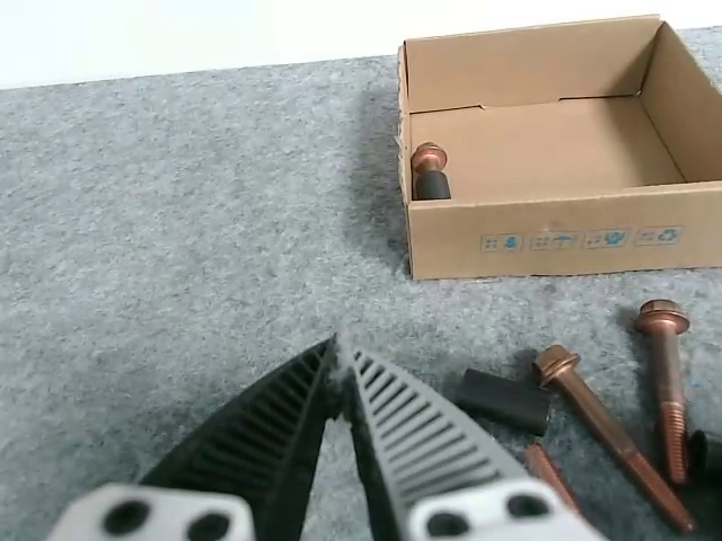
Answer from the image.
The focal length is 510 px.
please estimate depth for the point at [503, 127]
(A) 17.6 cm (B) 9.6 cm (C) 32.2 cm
(C)

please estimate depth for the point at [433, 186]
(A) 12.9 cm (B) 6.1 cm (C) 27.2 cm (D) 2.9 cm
(C)

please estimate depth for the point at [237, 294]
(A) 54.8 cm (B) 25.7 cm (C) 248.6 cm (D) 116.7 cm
(B)

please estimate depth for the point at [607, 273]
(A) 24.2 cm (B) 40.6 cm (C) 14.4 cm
(A)

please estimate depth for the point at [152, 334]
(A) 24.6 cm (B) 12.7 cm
(A)

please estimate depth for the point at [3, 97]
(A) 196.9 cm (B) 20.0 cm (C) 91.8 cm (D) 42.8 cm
(D)

